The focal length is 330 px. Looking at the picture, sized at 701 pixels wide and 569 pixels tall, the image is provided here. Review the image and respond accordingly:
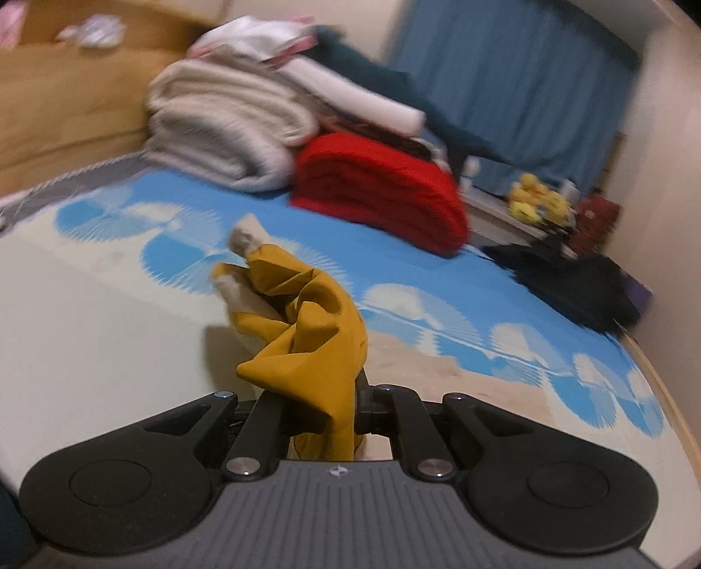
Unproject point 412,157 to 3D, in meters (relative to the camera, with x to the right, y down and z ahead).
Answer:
(0.247, -0.477, 1.056)

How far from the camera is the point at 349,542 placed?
40 millimetres

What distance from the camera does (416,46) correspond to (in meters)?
1.69

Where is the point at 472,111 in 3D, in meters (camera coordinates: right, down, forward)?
(0.899, -1.246, 1.856)

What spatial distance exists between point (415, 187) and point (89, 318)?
0.93 meters

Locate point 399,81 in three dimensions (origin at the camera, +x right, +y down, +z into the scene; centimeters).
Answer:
(21.9, -81.2, 104.3)

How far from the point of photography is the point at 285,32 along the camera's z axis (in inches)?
36.22

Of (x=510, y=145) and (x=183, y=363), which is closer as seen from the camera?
(x=183, y=363)

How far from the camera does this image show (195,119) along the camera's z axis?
949 millimetres

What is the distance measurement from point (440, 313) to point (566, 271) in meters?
0.79

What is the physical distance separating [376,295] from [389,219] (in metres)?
0.42

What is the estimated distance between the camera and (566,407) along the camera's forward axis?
577 millimetres

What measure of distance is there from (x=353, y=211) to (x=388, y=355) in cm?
72.7

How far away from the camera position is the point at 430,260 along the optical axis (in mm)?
1024

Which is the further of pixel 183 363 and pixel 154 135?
pixel 154 135

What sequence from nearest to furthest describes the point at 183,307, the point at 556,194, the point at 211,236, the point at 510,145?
the point at 183,307 → the point at 211,236 → the point at 556,194 → the point at 510,145

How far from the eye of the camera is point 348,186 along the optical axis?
1.02 meters

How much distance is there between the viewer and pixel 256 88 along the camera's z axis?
93.8cm

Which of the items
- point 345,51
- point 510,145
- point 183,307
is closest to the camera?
point 183,307

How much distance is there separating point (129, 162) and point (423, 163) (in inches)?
43.45

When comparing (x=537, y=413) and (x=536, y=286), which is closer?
(x=537, y=413)

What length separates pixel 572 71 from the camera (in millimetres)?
1504

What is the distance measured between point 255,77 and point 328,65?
28.6 centimetres
